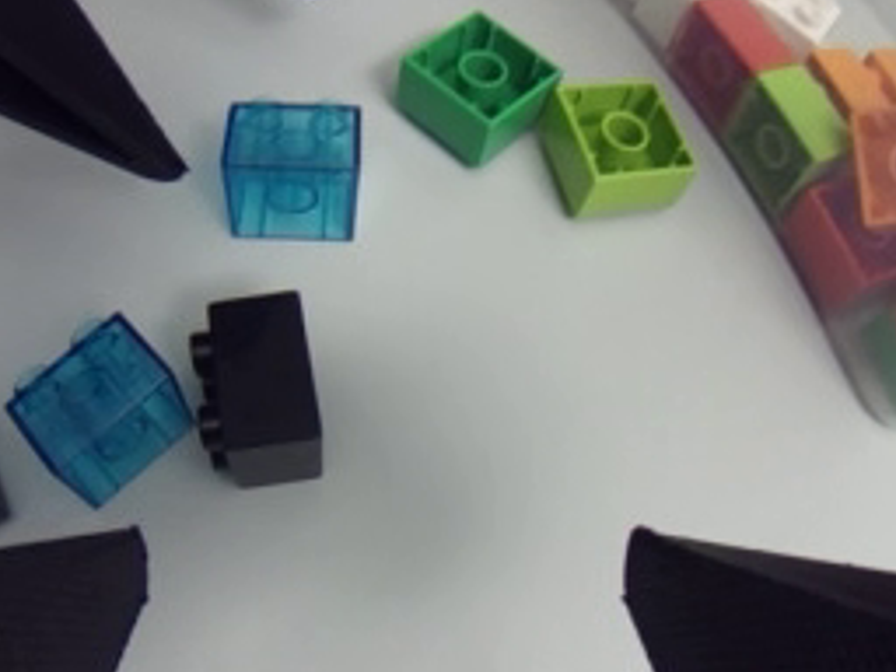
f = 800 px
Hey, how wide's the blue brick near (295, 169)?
3.1cm
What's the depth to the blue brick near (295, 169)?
17.9cm
